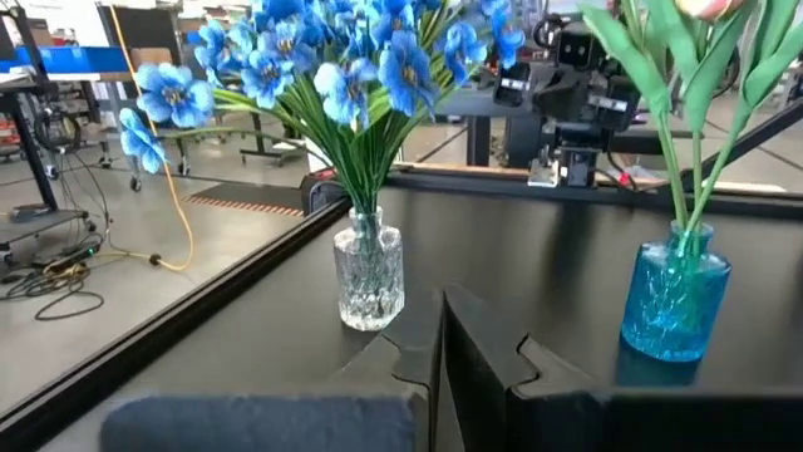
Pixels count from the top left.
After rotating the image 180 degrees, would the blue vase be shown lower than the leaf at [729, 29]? no
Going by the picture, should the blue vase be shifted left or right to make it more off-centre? right
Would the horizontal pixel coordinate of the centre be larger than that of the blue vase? no
